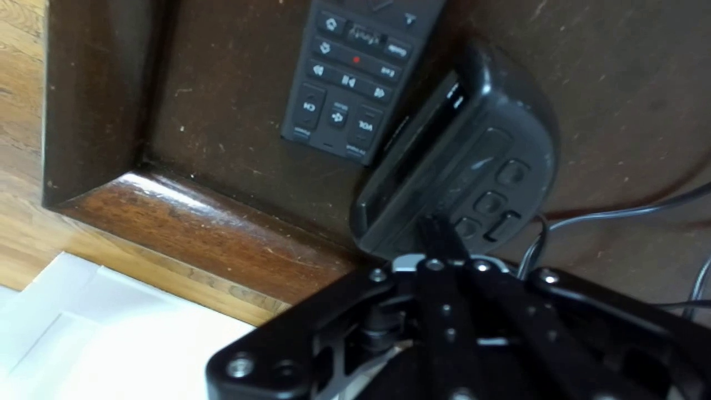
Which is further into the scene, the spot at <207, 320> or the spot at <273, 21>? The spot at <207, 320>
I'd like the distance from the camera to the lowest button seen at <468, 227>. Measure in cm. 17.1 centimeters
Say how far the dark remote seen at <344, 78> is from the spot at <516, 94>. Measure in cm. 6.4 centimeters
